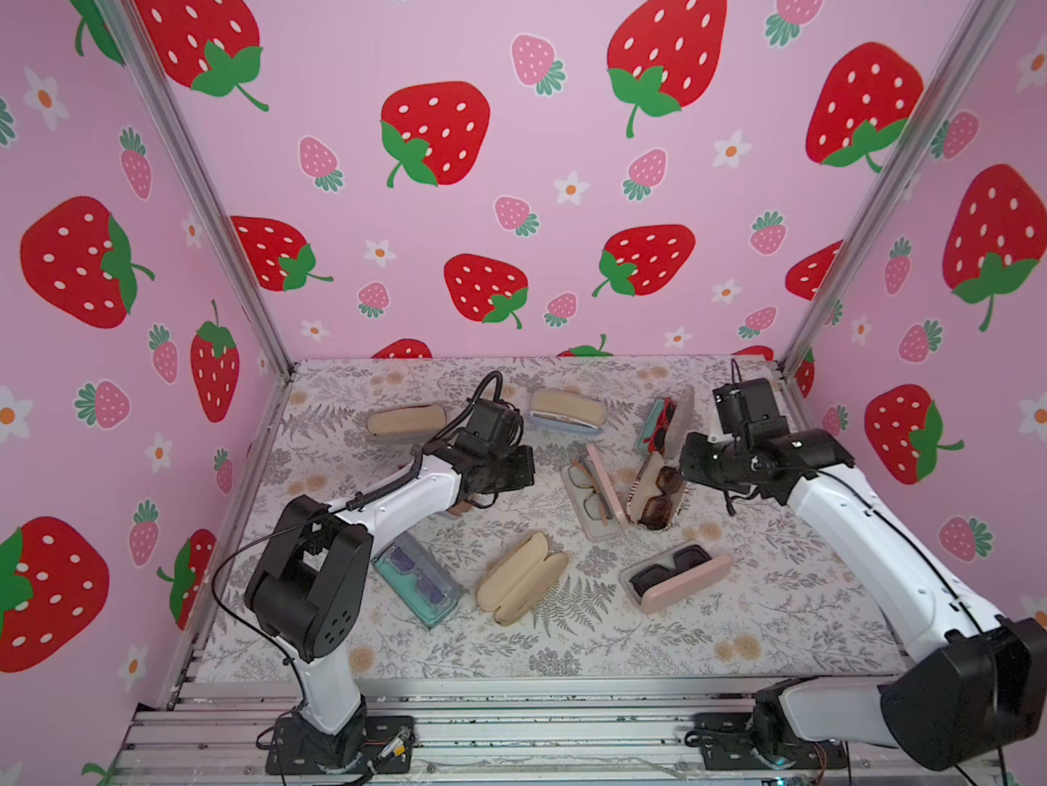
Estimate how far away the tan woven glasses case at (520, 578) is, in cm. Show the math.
True span ≈ 9.4 cm
Edges: (500, 558), (541, 599)
Span in pixels = √((541 − 500)² + (599 − 558)²) = 58 px
Focal length ≈ 530 px
Distance from the camera = focal length × true span ÷ span in pixels = 530 × 9.4 ÷ 58 = 85.9 cm
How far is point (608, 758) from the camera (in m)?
0.743
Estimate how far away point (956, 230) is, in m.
0.804
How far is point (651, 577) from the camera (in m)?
0.904
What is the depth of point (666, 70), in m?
0.818
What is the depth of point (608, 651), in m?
0.837
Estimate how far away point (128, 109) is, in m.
0.796
